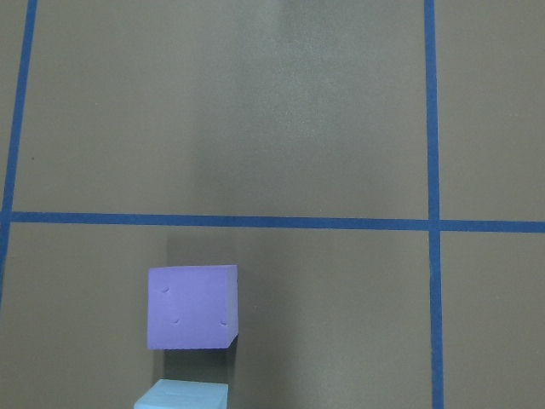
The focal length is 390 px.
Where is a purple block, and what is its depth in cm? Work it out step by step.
Position in the image: (192, 300)
Opposite edges: (191, 265), (193, 348)
Size in pixels = sqrt((193 - 191)^2 + (348 - 265)^2) = 83 px
Real size ≈ 6.1 cm
Depth = focal length * real size / size in pixels = 390 * 6.1 / 83 = 28.7 cm
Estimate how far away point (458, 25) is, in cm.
37.9
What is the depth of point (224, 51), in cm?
38.7
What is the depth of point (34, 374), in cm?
35.6
